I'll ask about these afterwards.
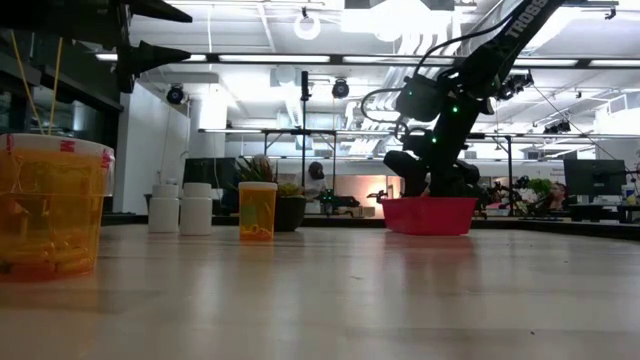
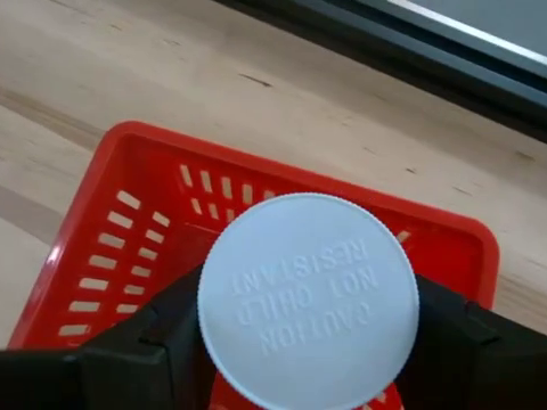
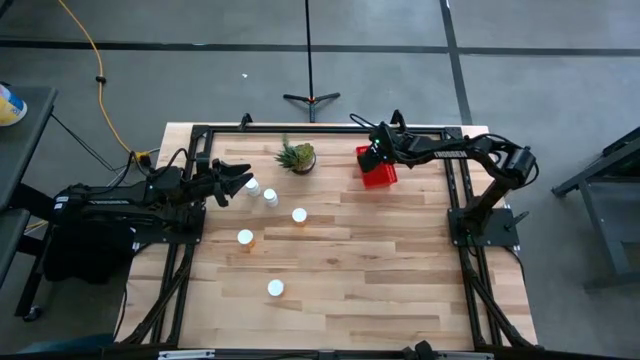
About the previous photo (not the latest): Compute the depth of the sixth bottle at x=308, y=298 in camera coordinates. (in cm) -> 7.3 centimeters
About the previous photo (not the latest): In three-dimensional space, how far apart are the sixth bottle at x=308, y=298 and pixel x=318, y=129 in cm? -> 10.8 centimeters
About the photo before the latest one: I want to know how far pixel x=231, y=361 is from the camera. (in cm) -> 7.0 centimeters
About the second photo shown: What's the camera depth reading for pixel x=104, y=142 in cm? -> 10.3 centimeters
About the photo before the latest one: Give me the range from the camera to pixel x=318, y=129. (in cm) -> 16.6 centimeters
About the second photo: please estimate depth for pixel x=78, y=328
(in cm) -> 11.1 centimeters
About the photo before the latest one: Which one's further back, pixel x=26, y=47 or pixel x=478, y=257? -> pixel x=26, y=47
